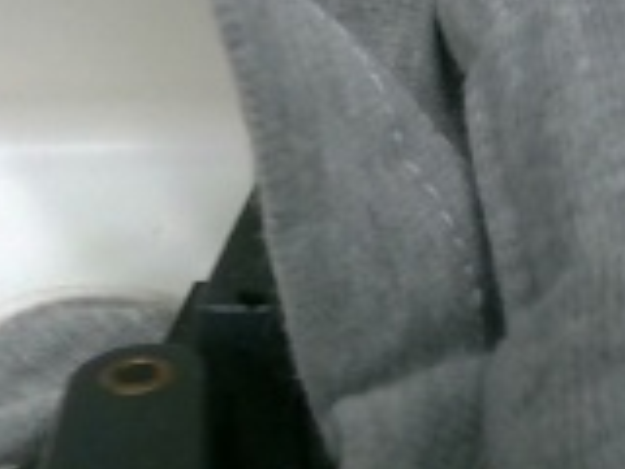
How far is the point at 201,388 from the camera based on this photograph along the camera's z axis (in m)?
0.074

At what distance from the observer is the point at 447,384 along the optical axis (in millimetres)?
76

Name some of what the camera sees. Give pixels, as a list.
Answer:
- bunched grey knitted cloth (568, 220)

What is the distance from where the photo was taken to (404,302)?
0.076 meters

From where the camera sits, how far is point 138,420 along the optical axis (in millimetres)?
70

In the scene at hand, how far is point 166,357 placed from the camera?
0.078m

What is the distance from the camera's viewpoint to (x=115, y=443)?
0.223 ft

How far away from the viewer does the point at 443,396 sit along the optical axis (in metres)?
0.076

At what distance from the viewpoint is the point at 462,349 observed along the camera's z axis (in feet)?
0.255
